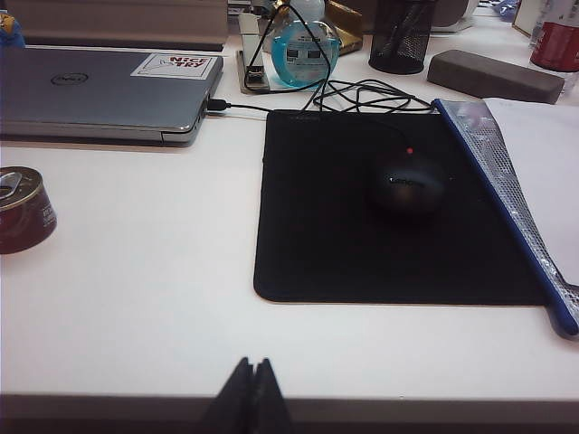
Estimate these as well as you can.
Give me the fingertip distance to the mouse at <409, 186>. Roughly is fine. 25 centimeters
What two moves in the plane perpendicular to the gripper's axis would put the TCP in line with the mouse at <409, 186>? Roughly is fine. 9 centimeters to the right / 6 centimeters down
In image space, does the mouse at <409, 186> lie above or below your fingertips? above
